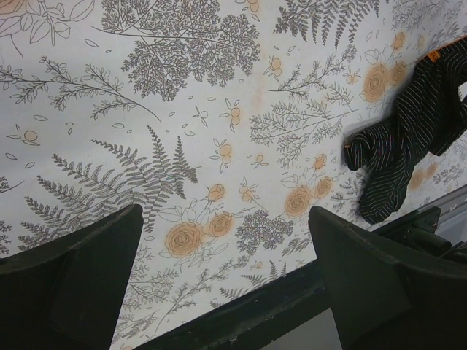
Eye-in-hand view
[request] Considering only the image's vertical axis, to reach the striped cloth seen at (427, 120), which way does the orange label need to move?
[reply] Down.
[request] Moving forward 30 cm, would the gripper's fingertips stop short of the striped cloth seen at (427, 120)? (Y/N)
[reply] N.
[request] Based on the image, should the gripper go left or right to retreat from the orange label?
[reply] Left.
